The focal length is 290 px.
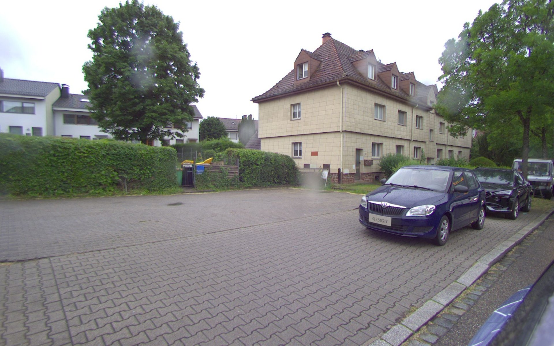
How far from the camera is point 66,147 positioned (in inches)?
408

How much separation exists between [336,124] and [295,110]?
4050 mm

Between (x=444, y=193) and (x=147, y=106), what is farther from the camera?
(x=147, y=106)

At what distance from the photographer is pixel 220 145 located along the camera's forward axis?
27.3 metres

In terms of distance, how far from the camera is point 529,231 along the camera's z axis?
6.77 m

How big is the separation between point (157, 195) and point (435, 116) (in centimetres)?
2635

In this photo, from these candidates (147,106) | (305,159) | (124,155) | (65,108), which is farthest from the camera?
(65,108)

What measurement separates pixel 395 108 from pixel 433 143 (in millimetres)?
8417

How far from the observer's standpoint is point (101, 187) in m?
11.0

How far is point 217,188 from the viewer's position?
550 inches

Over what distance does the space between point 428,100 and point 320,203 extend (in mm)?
21845

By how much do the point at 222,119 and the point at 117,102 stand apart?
2910cm

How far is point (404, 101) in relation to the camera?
22.6 meters

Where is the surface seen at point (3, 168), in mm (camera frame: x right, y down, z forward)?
(-8579, -36, 9114)

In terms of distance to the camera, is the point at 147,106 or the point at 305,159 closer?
the point at 305,159

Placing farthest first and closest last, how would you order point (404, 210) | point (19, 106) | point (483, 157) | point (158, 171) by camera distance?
point (19, 106) → point (483, 157) → point (158, 171) → point (404, 210)

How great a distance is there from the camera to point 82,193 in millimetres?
10542

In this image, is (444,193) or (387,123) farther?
(387,123)

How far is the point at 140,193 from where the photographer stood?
11657 mm

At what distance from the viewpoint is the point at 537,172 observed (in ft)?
51.5

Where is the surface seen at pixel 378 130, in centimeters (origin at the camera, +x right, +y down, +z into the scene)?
(726, -261, 1982)

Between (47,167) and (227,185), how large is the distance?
24.3 ft

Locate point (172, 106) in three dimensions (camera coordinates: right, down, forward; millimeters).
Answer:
(-9275, -5561, 26241)
